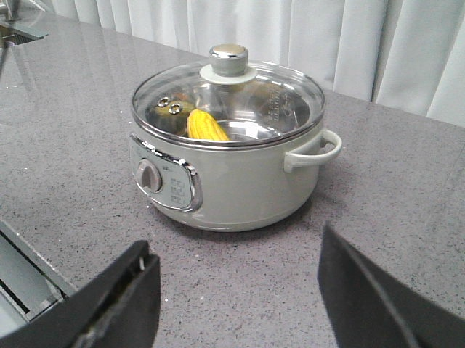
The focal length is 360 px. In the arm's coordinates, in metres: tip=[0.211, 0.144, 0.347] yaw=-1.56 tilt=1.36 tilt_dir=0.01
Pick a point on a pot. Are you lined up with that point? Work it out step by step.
Pot: at (226, 175)
Where the gripper would land, going straight down: below the picture
Gap right in the picture ~ -0.010 m
Gap up in the picture ~ 0.222 m
Picture right, in the arm's axes = (cos(yaw), sin(yaw)) = (cos(-1.56), sin(-1.56)) = (0.011, -1.000)
Picture up, in the arm's axes = (-sin(yaw), cos(yaw)) = (1.000, 0.011)
Move = gap right * picture right + gap up * picture up = -0.010 * (0.011, -1.000) + 0.222 * (1.000, 0.011) = (0.222, 0.012) m
Target = tip + move = (0.211, 0.144) + (0.222, 0.012) = (0.433, 0.156) m
Length of the move = sqrt(0.222**2 + 0.012**2) = 0.222 m
Lined up (within 0.02 m)? 0.222 >= 0.02, so no
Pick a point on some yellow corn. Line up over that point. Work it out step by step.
Yellow corn: at (205, 127)
Where the gripper would land, going straight down: below the picture
Gap right in the picture ~ -0.039 m
Gap up in the picture ~ 0.344 m
Picture right, in the arm's axes = (cos(yaw), sin(yaw)) = (cos(-1.56), sin(-1.56)) = (0.011, -1.000)
Picture up, in the arm's axes = (-sin(yaw), cos(yaw)) = (1.000, 0.011)
Move = gap right * picture right + gap up * picture up = -0.039 * (0.011, -1.000) + 0.344 * (1.000, 0.011) = (0.344, 0.043) m
Target = tip + move = (0.211, 0.144) + (0.344, 0.043) = (0.555, 0.187) m
Length of the move = sqrt(0.344**2 + 0.043**2) = 0.347 m
Already lined up (within 0.02 m)? 0.347 >= 0.02, so no
